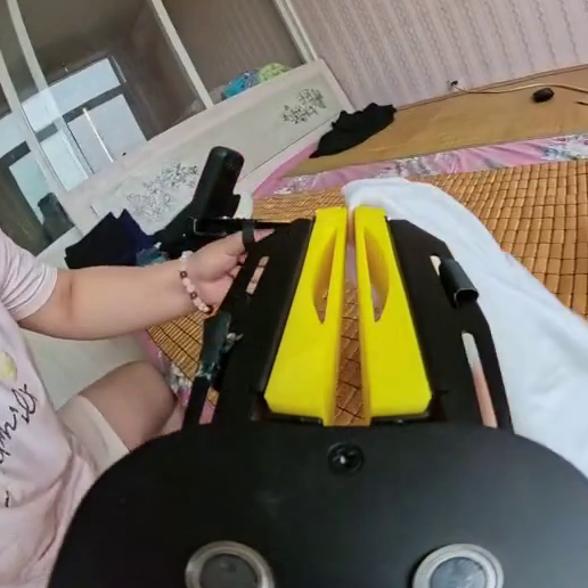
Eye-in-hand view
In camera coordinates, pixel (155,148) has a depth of 1.40 m.
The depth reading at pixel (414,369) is 0.07 m.
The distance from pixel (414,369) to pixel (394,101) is 2.20 m.
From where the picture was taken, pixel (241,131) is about 1.60 m away.
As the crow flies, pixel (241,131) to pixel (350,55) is 0.94 m.
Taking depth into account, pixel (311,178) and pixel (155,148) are 0.81 m apart.
